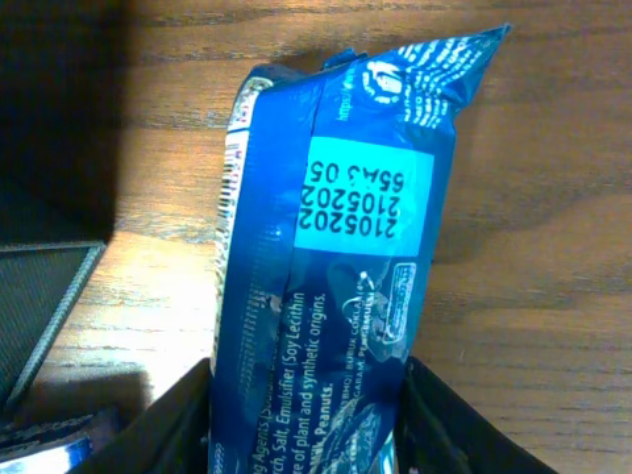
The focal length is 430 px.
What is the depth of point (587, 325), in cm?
10.4
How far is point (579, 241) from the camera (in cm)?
10.4
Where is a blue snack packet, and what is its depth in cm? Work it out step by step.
Position in the image: (335, 250)
Endpoints: (220, 212), (429, 269)
Size in the image = sqrt((429 - 220)^2 + (269 - 212)^2) = 217 px
Physical size ≈ 3.6 cm
Distance from the camera = focal length * physical size / size in the image = 430 * 3.6 / 217 = 7.1 cm
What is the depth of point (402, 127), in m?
0.066
